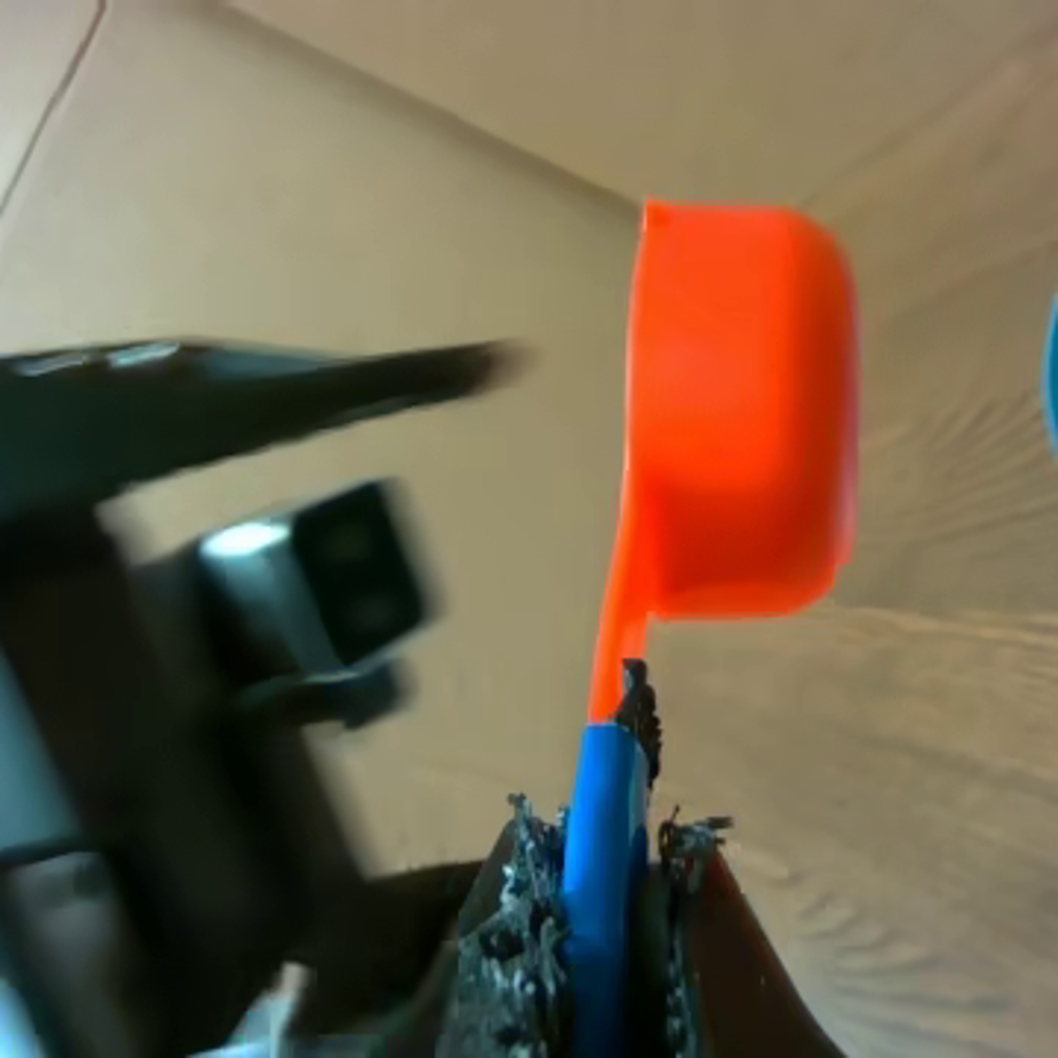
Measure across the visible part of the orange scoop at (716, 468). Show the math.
Physical size ≈ 2.7 cm
Endpoints: (627, 459), (855, 483)
Size in the image = sqrt((855 - 627)^2 + (483 - 459)^2) = 229 px
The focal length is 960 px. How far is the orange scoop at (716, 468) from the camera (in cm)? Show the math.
Distance = focal length * physical size / size in the image = 960 * 2.7 / 229 = 11.3 cm
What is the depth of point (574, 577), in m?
1.044
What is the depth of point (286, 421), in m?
0.139
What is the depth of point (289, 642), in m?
0.225
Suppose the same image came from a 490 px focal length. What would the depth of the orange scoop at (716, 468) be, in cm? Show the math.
Distance = focal length * physical size / size in the image = 490 * 2.7 / 229 = 5.8 cm
